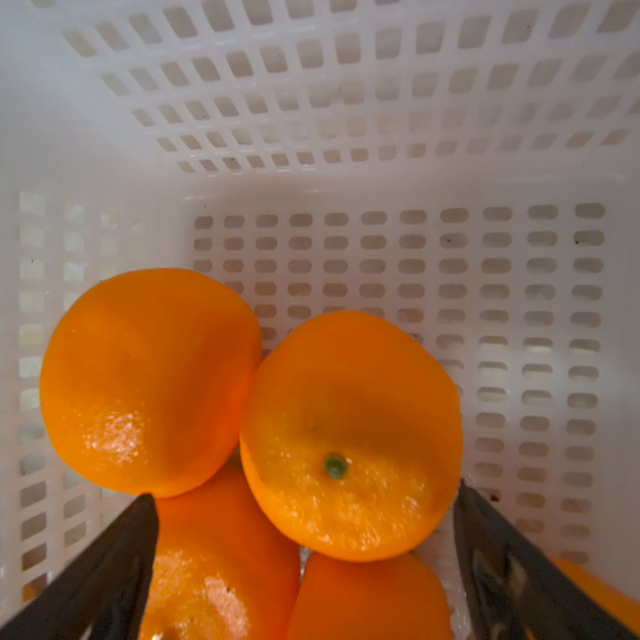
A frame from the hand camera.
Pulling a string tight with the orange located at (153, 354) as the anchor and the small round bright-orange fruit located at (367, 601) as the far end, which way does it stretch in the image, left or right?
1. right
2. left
1
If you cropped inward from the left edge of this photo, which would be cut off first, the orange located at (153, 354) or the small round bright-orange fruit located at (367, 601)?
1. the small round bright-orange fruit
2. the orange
2
